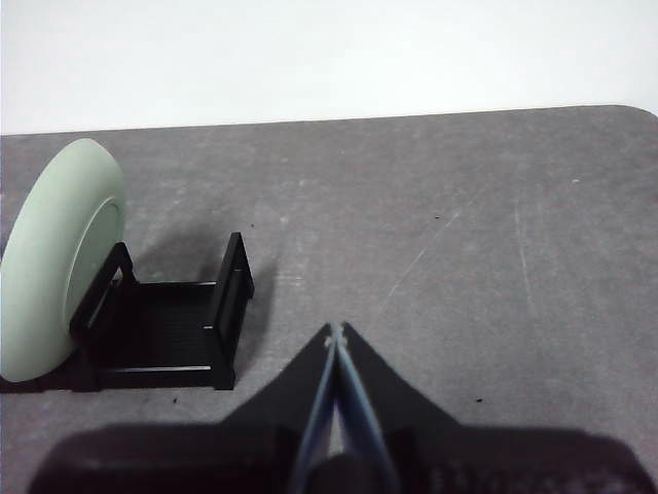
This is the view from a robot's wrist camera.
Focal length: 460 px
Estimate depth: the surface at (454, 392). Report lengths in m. I'd say 0.374 meters.
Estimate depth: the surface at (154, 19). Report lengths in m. I'd say 0.691 meters.
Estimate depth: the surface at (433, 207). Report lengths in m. I'd say 0.568 meters.
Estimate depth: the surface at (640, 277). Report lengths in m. I'd say 0.458 meters.
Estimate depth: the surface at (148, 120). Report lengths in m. I'd say 0.786 meters.
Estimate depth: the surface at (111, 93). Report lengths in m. I'd say 0.758 meters.
